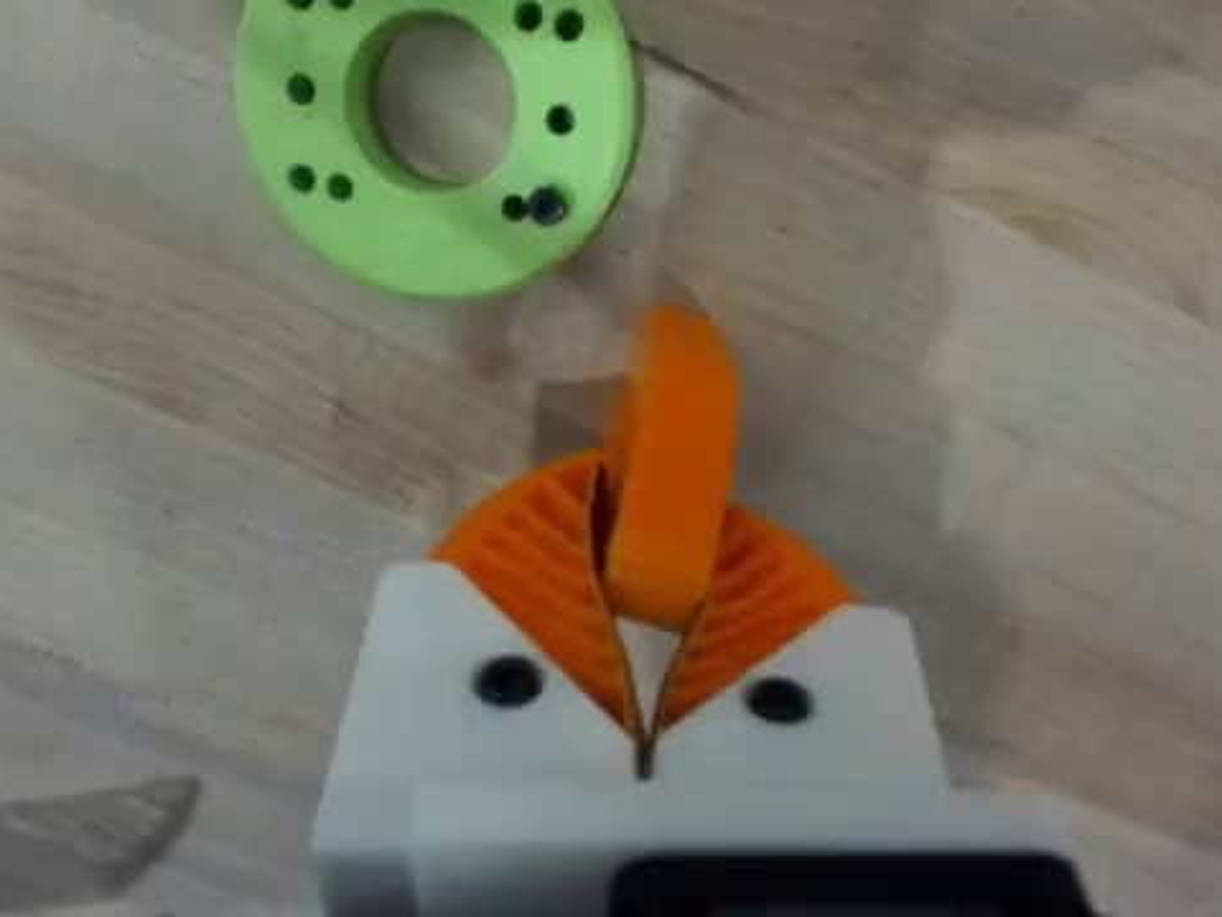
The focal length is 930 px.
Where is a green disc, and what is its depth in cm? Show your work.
Location: (426, 238)
Opposite edges: (250, 149), (632, 149)
Span in the image = 632 - 250 = 382 px
Physical span ≈ 8.5 cm
Distance = focal length × physical span / span in the image = 930 × 8.5 / 382 = 20.7 cm
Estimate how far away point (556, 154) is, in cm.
20.5
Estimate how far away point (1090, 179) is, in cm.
22.2
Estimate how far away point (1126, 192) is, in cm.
22.2
